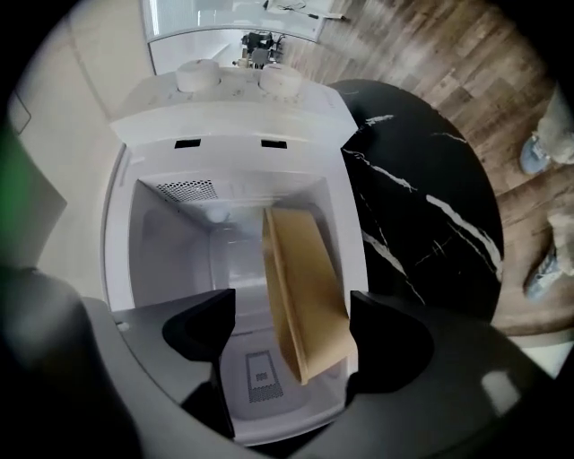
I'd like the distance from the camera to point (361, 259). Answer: 0.12 meters
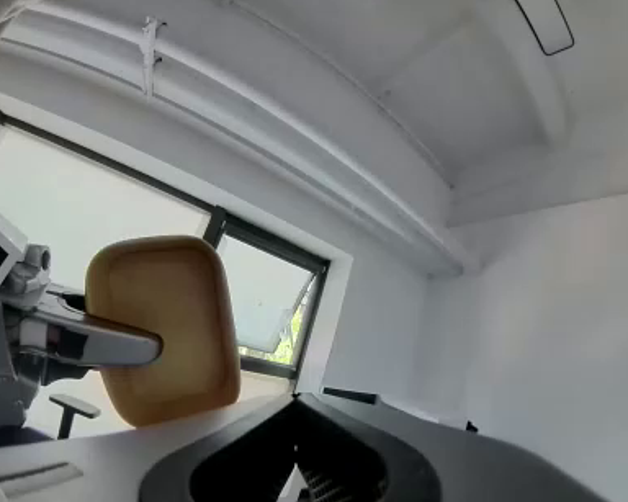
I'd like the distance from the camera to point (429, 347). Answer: 2.00 meters
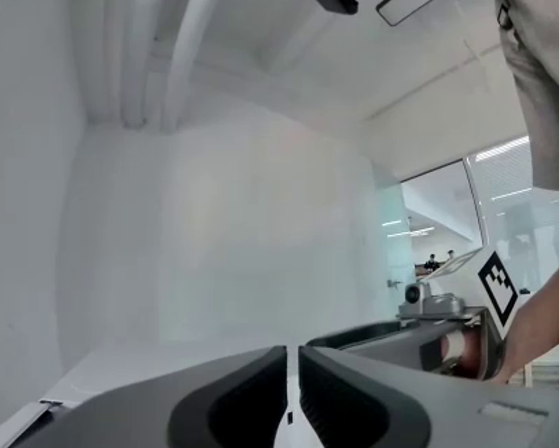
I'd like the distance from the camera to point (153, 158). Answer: 1.11 meters
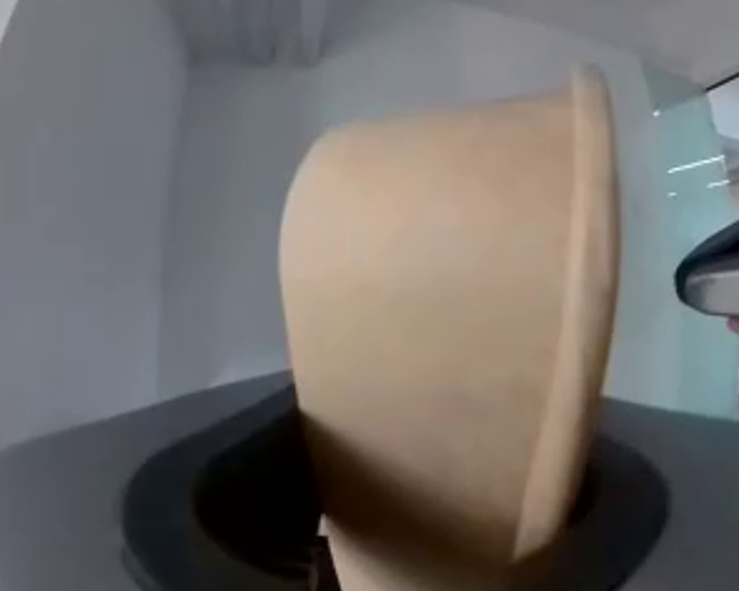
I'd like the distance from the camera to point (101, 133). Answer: 0.75 meters
